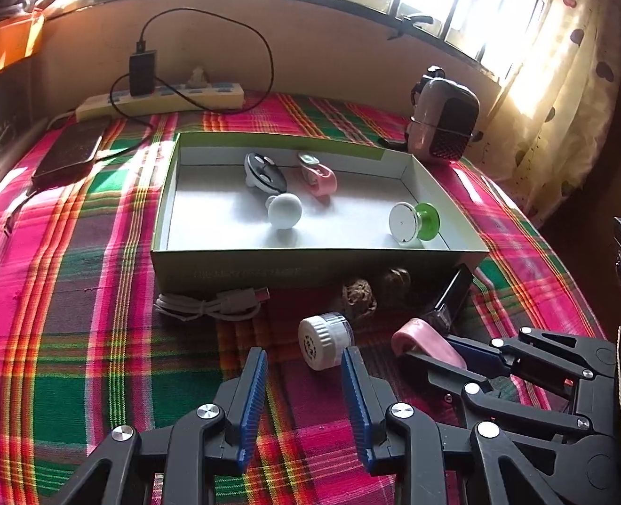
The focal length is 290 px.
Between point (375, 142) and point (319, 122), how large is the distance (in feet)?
0.290

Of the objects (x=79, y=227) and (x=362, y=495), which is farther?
(x=79, y=227)

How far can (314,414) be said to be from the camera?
0.127 metres

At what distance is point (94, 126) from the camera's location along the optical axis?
0.268 m

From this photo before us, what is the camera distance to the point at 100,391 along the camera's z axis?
0.342 feet

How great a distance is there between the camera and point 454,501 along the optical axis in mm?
99

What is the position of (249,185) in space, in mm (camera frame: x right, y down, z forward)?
(-51, -57, 237)

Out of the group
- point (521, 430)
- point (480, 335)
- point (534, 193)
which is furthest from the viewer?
point (534, 193)

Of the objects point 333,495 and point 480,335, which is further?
point 480,335

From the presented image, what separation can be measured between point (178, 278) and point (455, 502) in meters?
0.199

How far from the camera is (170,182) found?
18.7 centimetres

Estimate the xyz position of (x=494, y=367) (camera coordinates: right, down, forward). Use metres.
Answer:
(0.104, 0.061, 0.129)

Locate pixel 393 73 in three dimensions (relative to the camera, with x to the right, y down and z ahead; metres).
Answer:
(0.176, -0.385, 0.516)

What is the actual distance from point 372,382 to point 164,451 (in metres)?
0.070

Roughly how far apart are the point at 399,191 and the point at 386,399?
0.256m

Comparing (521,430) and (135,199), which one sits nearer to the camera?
(521,430)

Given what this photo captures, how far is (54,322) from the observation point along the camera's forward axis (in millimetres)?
118

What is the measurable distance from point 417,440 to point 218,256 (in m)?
0.119

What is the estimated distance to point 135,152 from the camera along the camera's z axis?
0.831 ft

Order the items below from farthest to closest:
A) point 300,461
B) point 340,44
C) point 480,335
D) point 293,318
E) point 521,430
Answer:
point 340,44 > point 480,335 > point 293,318 > point 300,461 > point 521,430

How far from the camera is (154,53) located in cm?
29.4

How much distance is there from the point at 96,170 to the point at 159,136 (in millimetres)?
90

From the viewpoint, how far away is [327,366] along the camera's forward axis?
0.432 feet
